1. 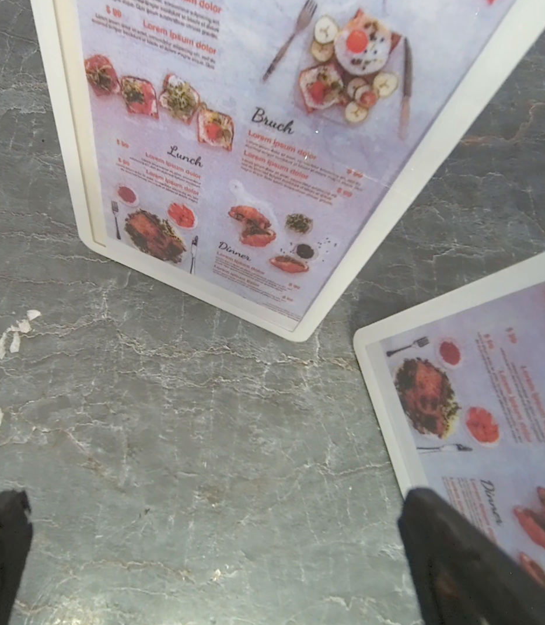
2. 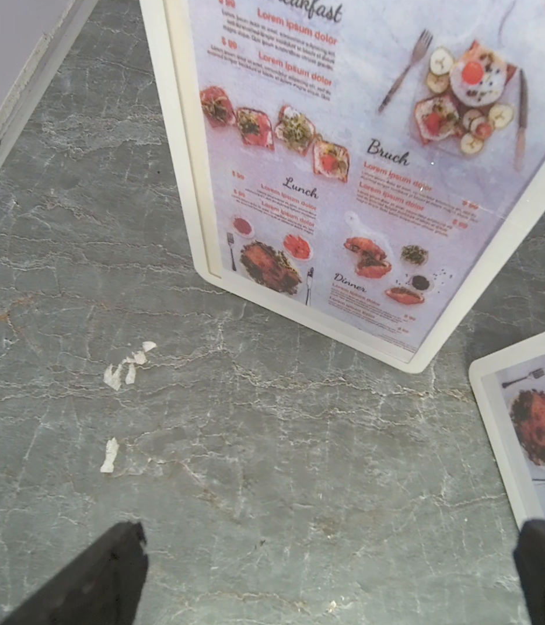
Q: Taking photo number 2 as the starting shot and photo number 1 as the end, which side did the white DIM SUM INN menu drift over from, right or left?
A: right
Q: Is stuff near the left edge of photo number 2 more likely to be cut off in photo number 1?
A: yes
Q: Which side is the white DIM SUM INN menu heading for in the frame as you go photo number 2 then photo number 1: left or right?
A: left
